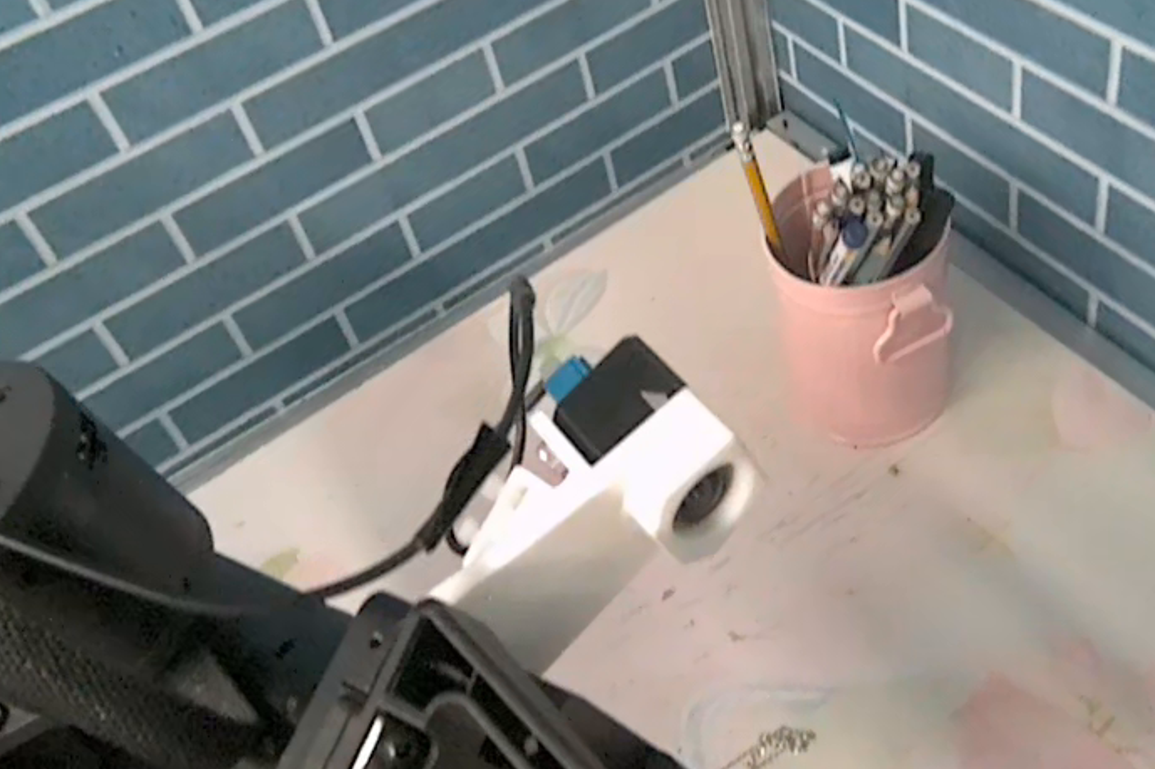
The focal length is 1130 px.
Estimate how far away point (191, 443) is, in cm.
74.8
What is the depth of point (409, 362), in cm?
72.0
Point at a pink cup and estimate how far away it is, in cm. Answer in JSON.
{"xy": [864, 342], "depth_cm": 56.1}
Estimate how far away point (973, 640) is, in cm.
53.3
